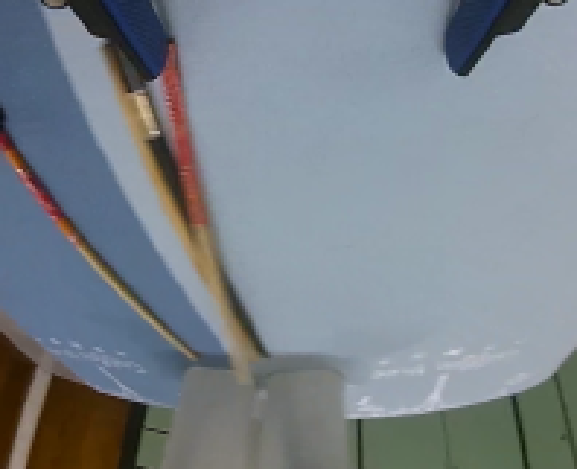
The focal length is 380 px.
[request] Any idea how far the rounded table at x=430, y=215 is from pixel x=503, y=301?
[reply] Around 10.6 cm.
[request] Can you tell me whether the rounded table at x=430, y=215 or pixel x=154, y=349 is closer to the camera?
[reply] The rounded table at x=430, y=215.
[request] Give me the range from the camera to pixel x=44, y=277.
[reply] Around 23.4 cm.
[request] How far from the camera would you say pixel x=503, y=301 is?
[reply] Around 21.4 cm.
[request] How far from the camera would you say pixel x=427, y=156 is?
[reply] Around 13.8 cm.
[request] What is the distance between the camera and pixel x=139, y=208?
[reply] Around 17.0 cm.
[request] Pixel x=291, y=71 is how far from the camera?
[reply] Around 11.6 cm.
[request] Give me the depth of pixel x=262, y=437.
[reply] Around 26.5 cm.
